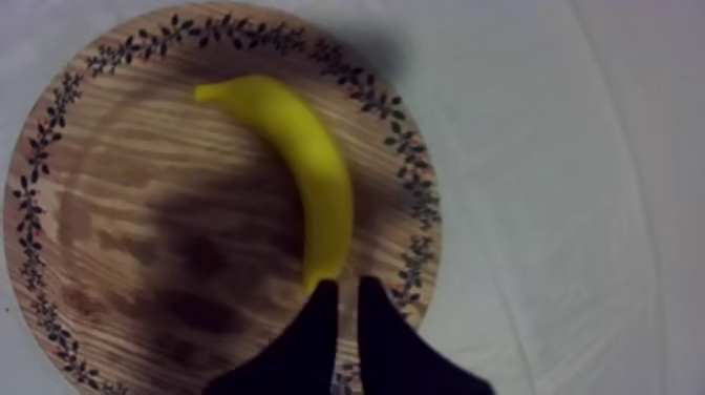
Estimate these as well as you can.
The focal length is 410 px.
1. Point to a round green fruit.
not in frame
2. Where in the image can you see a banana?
x=303, y=173
